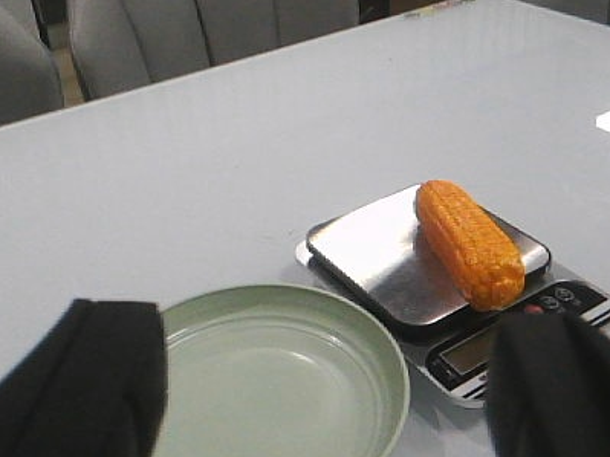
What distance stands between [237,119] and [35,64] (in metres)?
0.369

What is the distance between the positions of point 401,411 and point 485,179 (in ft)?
1.063

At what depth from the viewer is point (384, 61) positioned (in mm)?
949

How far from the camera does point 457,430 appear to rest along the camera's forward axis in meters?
0.450

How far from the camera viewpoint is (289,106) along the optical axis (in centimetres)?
85.6

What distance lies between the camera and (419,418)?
0.460m

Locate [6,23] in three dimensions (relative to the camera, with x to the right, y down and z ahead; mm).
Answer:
(-408, -281, 1035)

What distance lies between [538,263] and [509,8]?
26.86 inches

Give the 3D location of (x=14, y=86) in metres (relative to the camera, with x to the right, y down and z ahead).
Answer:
(-0.400, -0.197, 1.044)

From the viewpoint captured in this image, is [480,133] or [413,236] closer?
[413,236]

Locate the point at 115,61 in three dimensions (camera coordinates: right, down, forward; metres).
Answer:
(-0.283, -0.250, 1.122)

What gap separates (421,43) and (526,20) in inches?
6.66

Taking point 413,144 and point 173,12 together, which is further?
point 173,12

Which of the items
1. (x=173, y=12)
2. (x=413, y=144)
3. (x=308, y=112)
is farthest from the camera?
(x=173, y=12)

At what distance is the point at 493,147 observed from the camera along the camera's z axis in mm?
737

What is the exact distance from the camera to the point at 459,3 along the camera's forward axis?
112.4cm

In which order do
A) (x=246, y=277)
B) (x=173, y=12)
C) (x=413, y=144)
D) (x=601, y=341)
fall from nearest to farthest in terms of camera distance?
1. (x=601, y=341)
2. (x=246, y=277)
3. (x=413, y=144)
4. (x=173, y=12)

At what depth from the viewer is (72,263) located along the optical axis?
628mm

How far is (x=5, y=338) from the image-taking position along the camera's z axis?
558 millimetres

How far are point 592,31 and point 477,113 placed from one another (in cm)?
30.4

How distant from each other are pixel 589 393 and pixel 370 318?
0.399 m

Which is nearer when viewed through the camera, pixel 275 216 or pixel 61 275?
pixel 61 275

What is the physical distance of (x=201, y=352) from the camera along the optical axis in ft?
1.671
